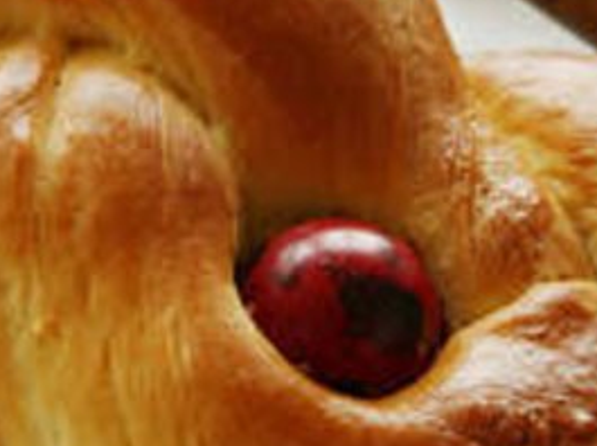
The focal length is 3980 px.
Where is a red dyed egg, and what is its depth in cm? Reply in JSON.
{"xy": [345, 305], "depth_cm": 78.7}
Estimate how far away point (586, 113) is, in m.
0.832
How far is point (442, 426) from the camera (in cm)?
77.0
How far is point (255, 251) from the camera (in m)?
0.817
